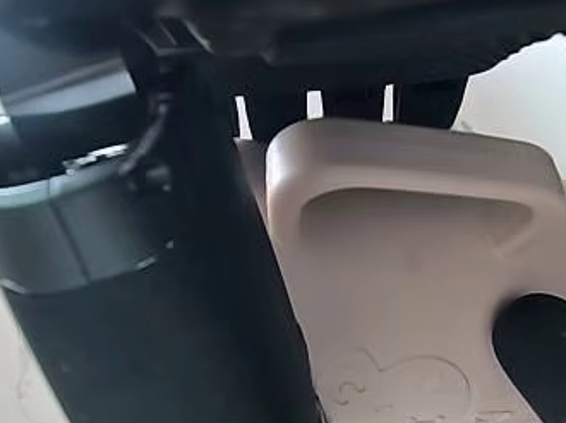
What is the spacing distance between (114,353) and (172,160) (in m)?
0.02

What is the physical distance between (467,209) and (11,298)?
0.08 m

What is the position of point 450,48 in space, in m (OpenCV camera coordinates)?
(0.020, -0.019, 0.061)

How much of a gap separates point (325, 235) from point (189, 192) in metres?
0.05

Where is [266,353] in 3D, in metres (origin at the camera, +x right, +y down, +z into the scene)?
(-0.002, 0.018, 0.064)

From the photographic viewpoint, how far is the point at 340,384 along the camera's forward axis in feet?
0.35

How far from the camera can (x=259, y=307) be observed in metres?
0.06

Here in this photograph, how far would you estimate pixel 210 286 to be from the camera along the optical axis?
5.9cm

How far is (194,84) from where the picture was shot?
57mm

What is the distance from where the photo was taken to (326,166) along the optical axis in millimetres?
91

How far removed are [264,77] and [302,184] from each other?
0.02 meters

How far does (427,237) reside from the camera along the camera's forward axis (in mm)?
100

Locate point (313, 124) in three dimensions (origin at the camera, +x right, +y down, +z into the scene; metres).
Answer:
(0.006, -0.016, 0.096)

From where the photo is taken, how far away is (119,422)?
62 mm

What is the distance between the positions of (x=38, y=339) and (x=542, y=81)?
0.43 meters

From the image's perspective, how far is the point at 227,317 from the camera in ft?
0.20

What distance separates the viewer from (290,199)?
9.3 cm

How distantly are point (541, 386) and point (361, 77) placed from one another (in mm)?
70
